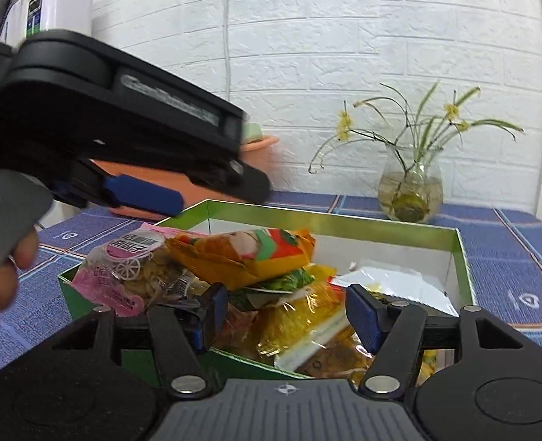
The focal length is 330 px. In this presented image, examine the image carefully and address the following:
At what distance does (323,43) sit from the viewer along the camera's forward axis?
573 mm

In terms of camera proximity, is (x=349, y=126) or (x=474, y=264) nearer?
(x=474, y=264)

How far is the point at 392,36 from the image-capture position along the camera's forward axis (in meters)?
0.522

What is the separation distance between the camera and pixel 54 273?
354 millimetres

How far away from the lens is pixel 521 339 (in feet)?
0.197

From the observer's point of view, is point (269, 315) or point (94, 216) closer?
point (269, 315)

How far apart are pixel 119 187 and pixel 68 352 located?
131mm

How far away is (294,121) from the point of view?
2.118 feet

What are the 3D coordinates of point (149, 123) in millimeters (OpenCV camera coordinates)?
(-37, -28, 91)

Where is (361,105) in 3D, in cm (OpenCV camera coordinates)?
(16.9, -21.5, 57.8)

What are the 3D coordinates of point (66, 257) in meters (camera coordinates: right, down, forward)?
(-0.288, 0.054, 0.400)

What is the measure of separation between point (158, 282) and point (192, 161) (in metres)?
0.102

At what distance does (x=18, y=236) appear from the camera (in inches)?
3.98

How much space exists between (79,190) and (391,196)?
0.459 meters

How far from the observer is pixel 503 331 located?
0.067 metres

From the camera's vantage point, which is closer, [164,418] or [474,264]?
[164,418]

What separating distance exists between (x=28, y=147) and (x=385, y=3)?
0.639 metres

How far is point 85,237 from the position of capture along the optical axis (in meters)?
0.469

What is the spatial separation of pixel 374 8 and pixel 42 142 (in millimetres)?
626

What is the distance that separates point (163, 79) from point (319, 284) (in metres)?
0.140

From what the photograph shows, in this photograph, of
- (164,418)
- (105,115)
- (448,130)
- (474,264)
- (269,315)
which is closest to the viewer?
(164,418)

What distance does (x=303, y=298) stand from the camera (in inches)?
7.14

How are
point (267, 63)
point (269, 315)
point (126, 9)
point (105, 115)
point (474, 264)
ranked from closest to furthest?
point (105, 115) < point (269, 315) < point (474, 264) < point (267, 63) < point (126, 9)
